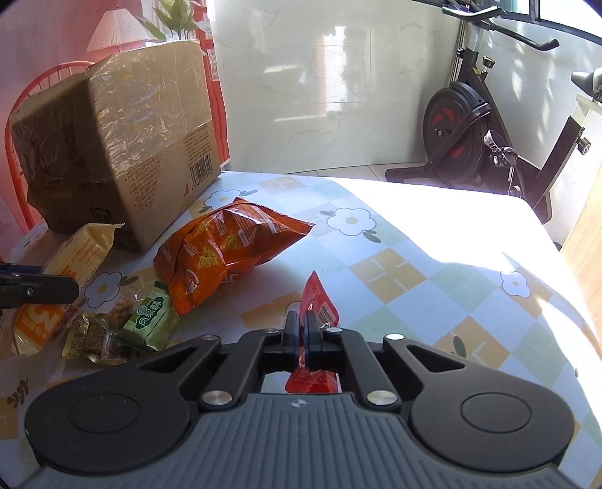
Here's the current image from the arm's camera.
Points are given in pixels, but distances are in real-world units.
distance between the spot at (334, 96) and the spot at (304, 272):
127 centimetres
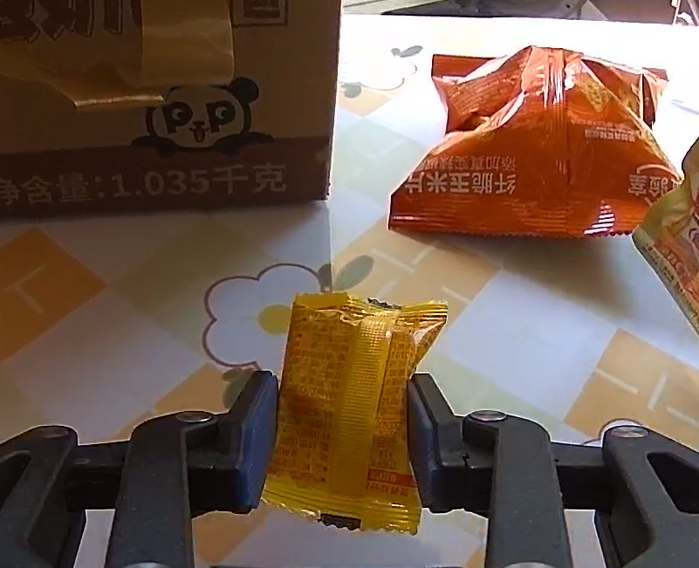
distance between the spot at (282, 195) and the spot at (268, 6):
9 centimetres
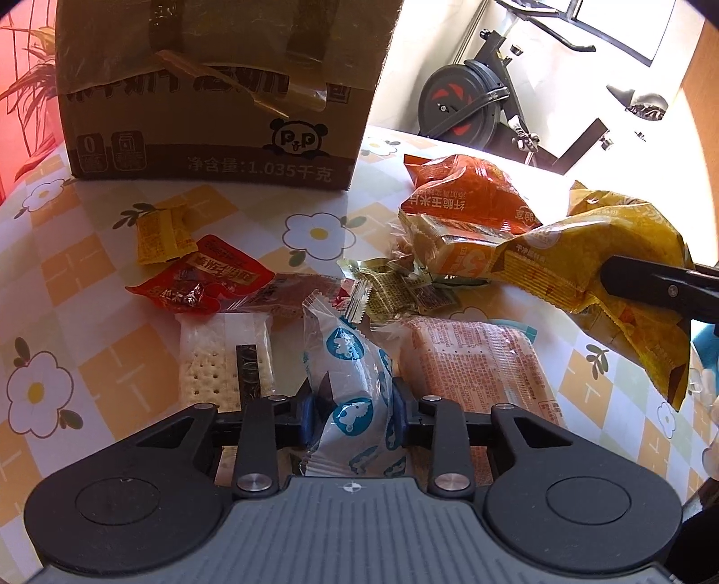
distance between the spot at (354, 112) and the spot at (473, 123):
126 centimetres
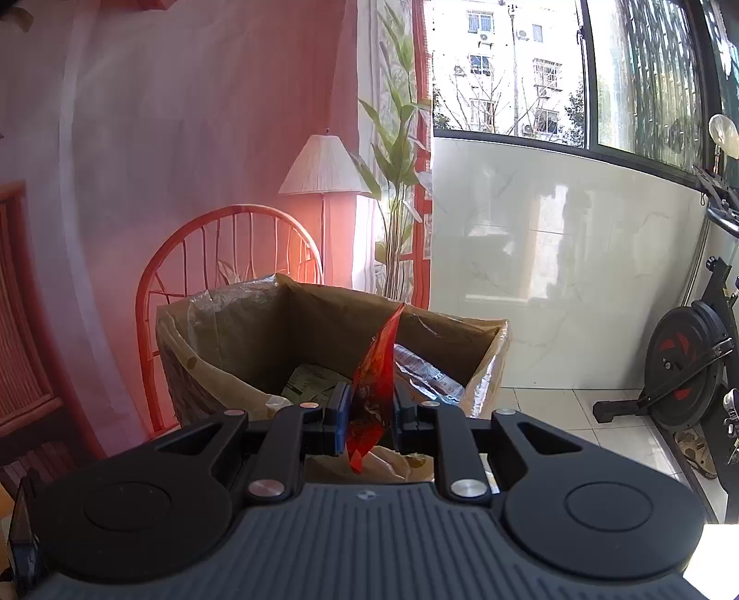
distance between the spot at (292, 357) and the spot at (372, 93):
63 centimetres
